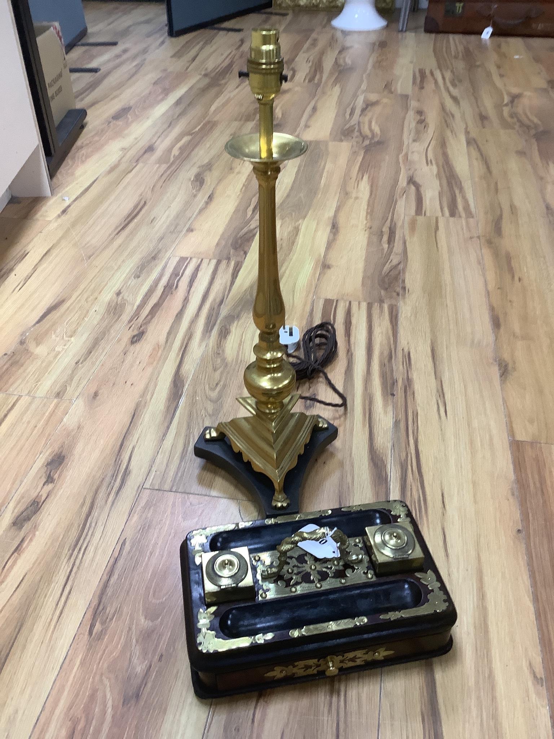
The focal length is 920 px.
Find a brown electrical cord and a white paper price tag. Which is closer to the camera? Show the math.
Brown electrical cord: at (317, 359), depth ≈ 136.7 cm
White paper price tag: at (320, 545), depth ≈ 102.0 cm
Comparison: 102.0 < 136.7
Answer: white paper price tag
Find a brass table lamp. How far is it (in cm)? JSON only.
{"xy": [268, 368], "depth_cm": 110.1}
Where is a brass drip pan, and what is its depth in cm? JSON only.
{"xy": [253, 148], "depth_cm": 96.1}
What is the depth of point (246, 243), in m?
1.685
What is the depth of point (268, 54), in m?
0.909
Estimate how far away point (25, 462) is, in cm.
123.0
